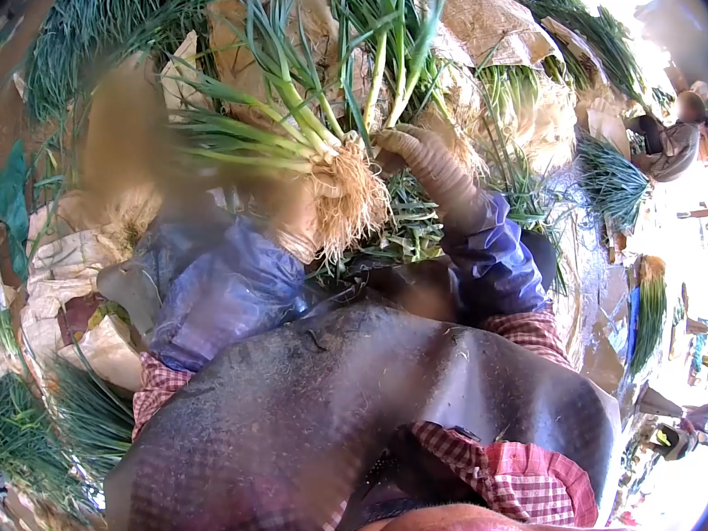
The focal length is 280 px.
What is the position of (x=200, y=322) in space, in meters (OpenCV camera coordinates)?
(-0.164, 0.061, 0.265)

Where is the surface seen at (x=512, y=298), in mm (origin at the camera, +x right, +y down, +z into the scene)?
(205, 42, 323)

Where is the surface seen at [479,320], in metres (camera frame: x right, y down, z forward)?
(0.180, 0.077, 0.370)

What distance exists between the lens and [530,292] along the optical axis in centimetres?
31.7

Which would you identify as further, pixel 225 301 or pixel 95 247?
pixel 95 247

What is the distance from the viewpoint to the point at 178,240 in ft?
1.006

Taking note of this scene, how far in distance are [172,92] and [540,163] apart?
1229 mm

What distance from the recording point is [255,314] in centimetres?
28.7

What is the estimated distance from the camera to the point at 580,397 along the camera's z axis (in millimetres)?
147

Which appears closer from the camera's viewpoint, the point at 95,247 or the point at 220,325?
the point at 220,325

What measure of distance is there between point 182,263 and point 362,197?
232 mm

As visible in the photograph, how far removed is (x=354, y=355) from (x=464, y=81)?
678 millimetres

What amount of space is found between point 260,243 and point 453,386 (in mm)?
232

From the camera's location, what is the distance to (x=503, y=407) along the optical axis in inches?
6.63

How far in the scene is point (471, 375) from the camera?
0.195 m

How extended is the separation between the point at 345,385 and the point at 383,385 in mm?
33

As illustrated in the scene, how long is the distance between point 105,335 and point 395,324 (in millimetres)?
777

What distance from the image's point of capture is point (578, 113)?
958mm

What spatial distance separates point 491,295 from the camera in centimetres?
33.5

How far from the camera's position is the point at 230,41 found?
1.365 ft
